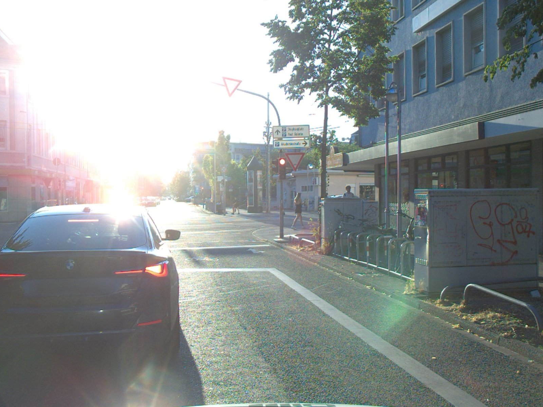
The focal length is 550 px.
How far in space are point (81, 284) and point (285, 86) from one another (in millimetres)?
12276

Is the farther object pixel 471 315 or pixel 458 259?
pixel 458 259

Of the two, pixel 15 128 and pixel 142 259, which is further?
pixel 15 128

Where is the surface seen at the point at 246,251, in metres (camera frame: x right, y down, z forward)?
(-0.76, 1.39, 16.78)

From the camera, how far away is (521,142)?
14.5 metres

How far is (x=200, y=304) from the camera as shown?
26.3 ft

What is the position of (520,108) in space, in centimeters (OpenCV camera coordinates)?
(651, -238, 1440)

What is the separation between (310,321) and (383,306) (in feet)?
5.28

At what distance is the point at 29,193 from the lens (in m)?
40.8

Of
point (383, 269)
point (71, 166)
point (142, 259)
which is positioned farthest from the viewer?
point (71, 166)

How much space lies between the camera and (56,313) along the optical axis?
4.43 metres

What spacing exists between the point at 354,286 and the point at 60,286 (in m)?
6.69

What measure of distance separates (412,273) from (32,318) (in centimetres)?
817

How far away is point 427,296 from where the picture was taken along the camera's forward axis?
8.70m

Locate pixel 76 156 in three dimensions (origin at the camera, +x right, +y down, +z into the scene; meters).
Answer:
(-22.42, -5.16, 62.74)

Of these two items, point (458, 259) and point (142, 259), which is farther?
point (458, 259)

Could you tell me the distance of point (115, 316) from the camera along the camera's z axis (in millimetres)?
4473

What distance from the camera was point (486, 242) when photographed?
9046 millimetres

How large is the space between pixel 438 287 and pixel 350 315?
216 centimetres

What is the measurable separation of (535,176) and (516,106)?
6.25ft

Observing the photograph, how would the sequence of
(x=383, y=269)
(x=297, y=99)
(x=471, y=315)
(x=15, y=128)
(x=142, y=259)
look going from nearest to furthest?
(x=142, y=259), (x=471, y=315), (x=383, y=269), (x=297, y=99), (x=15, y=128)

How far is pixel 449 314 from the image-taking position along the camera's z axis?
24.2 feet

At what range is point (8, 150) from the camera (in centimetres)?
3973
